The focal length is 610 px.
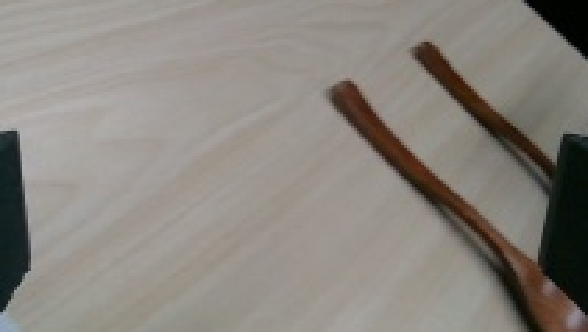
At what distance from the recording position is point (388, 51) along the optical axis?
0.352m

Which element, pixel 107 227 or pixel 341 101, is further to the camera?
pixel 341 101

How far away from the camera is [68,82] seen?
213mm

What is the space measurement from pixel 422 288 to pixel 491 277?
0.046 meters

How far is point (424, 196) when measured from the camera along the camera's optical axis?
0.288 metres

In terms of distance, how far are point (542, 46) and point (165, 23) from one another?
0.336 metres

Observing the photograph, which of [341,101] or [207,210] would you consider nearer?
[207,210]

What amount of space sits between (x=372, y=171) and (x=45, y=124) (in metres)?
0.145

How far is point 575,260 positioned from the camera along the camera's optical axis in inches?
3.76

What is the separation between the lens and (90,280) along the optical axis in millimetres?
176

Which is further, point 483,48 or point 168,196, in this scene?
point 483,48

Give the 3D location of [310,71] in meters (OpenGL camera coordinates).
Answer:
(0.008, 0.047, -0.299)

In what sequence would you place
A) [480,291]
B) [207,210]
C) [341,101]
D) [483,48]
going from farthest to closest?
1. [483,48]
2. [341,101]
3. [480,291]
4. [207,210]

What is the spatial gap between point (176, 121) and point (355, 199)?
0.083m

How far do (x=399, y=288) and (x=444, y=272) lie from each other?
0.029 meters

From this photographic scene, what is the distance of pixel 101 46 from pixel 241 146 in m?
0.069

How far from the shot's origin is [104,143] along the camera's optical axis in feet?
0.677

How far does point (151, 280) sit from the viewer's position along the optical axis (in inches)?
7.38

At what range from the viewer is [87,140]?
0.203 m

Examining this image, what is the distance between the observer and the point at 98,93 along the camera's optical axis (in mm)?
218

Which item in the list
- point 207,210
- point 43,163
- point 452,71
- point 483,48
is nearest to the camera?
point 43,163

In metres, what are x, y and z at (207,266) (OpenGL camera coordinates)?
(-0.029, -0.033, -0.201)

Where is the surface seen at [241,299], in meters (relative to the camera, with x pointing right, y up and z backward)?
(-0.018, -0.044, -0.201)
